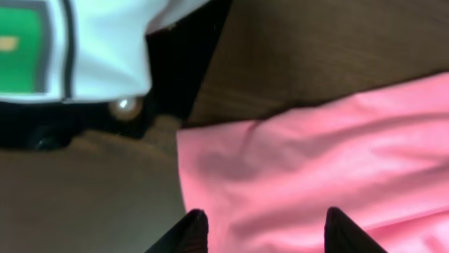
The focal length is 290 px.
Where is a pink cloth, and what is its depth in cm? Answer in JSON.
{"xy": [414, 154], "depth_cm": 27.6}
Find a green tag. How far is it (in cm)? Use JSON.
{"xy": [8, 27], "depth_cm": 15.9}
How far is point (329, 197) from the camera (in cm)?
25.5
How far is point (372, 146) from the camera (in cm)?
27.0
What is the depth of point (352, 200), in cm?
25.8
